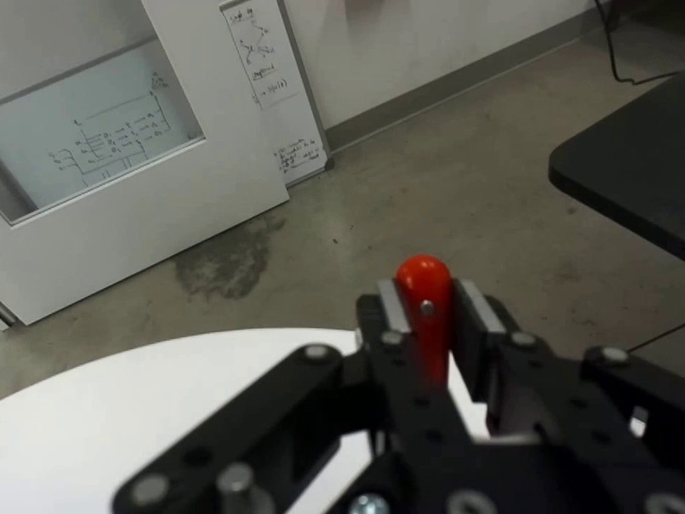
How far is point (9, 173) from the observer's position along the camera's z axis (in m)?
1.462

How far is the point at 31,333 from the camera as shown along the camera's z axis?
5.286 ft

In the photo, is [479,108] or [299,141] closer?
[299,141]

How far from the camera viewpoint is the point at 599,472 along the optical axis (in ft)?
0.262

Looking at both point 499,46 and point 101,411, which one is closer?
point 101,411

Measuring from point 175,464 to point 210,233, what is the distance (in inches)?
66.27

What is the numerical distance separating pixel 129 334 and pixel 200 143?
596mm

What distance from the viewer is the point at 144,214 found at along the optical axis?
1.575m

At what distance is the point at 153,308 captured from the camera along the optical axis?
5.170 feet

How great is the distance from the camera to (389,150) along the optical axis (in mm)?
1867

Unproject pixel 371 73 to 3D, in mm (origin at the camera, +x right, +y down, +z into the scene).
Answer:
(99, -634, 1810)

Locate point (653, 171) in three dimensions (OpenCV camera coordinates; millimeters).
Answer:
(201, -55, 345)

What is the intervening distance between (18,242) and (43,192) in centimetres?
16.6

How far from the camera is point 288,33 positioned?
1552 millimetres

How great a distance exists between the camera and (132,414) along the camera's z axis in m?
0.414

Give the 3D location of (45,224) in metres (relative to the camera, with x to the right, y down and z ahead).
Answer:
(-0.843, -0.092, 1.463)

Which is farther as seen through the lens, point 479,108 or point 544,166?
point 479,108

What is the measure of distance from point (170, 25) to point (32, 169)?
0.595m

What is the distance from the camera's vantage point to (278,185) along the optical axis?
172.0cm

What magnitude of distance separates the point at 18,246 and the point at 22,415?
1236 millimetres

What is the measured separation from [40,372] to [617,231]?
164.7cm

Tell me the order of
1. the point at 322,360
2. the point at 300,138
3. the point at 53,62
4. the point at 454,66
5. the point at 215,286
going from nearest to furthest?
the point at 322,360, the point at 53,62, the point at 215,286, the point at 300,138, the point at 454,66

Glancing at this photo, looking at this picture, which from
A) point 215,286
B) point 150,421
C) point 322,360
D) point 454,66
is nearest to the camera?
point 322,360
